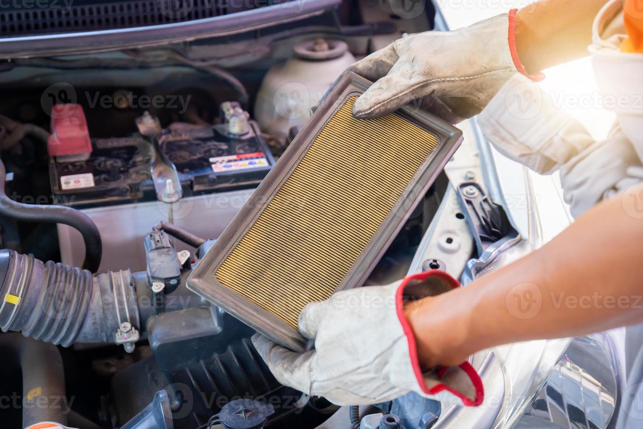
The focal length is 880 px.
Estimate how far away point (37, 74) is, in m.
0.999
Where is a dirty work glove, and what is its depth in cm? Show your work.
Pixel: (368, 347)
Edges: (256, 347), (468, 363)
Size in the image = √((468 - 256)² + (363 - 347)²) = 213 px
Real size ≈ 16.4 cm
Distance from the camera = focal length × real size / size in the image = 880 × 16.4 / 213 = 67.8 cm
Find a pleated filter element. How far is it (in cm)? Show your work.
Pixel: (323, 212)
Edges: (229, 311), (420, 112)
Size in the image = √((420 - 229)² + (311 - 112)²) = 276 px
Real size ≈ 24.1 cm
Distance from the camera = focal length × real size / size in the image = 880 × 24.1 / 276 = 76.8 cm
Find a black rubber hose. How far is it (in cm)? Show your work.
Pixel: (180, 234)
Edges: (157, 224), (202, 244)
Size in the image = √((202 - 157)² + (244 - 224)²) = 49 px
Real size ≈ 5.1 cm
Distance from the camera = focal length × real size / size in the image = 880 × 5.1 / 49 = 91.6 cm
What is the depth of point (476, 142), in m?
0.976
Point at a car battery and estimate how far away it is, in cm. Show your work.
Pixel: (179, 147)
Edges: (51, 178), (267, 147)
Size in the image = √((267 - 51)² + (178 - 147)²) = 218 px
Real size ≈ 24.8 cm
Distance from the camera = focal length × real size / size in the image = 880 × 24.8 / 218 = 100.1 cm
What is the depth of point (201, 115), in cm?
116.4
